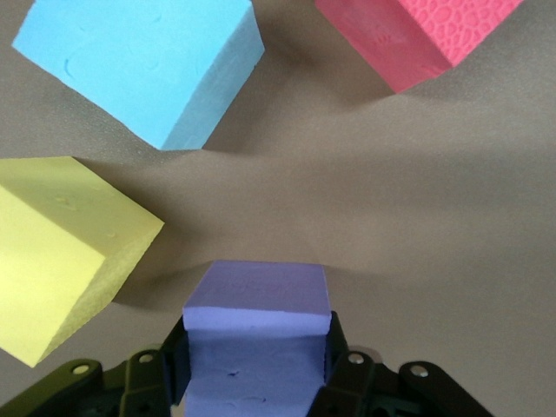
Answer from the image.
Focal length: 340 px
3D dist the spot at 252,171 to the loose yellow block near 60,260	0.095 meters
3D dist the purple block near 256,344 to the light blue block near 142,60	0.113 meters
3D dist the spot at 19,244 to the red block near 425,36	0.162 meters
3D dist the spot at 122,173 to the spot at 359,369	0.151 meters
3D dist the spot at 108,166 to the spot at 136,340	0.103 meters
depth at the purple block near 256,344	0.135 meters
